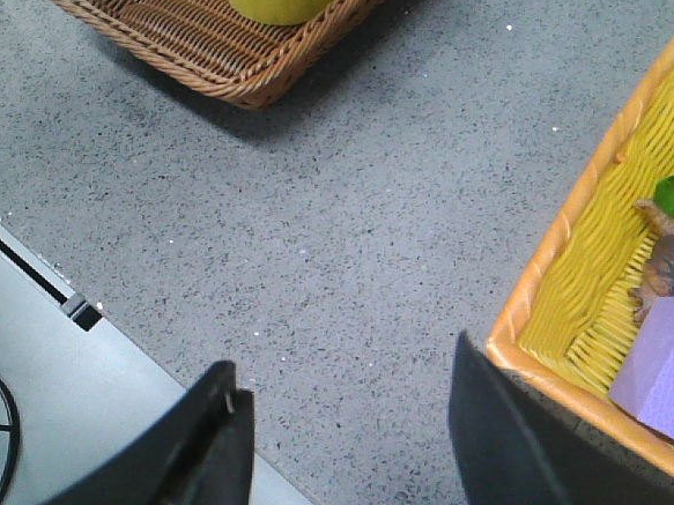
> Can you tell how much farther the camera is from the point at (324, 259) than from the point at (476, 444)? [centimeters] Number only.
27.5
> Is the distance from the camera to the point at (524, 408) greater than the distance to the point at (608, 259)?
No.
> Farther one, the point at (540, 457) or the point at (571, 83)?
point at (571, 83)
